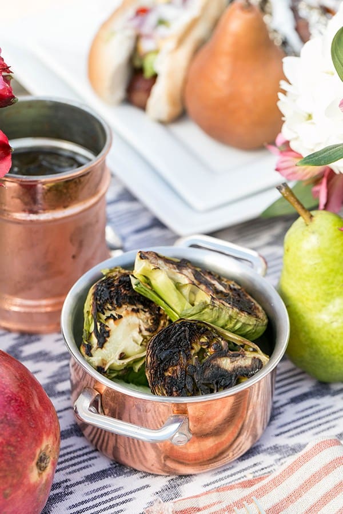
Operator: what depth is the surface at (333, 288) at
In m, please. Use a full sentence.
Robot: Along the camera's viewing axis, the surface at (333, 288) is 0.482 m out.
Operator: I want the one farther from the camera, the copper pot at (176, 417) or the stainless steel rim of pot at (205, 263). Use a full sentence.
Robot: Comparing the stainless steel rim of pot at (205, 263) and the copper pot at (176, 417), the more distant object is the stainless steel rim of pot.
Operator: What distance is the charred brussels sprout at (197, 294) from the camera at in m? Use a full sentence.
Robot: The charred brussels sprout at (197, 294) sits 0.458 m from the camera.
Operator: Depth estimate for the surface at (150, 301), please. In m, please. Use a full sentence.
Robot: The distance from the camera to the surface at (150, 301) is 0.468 m.
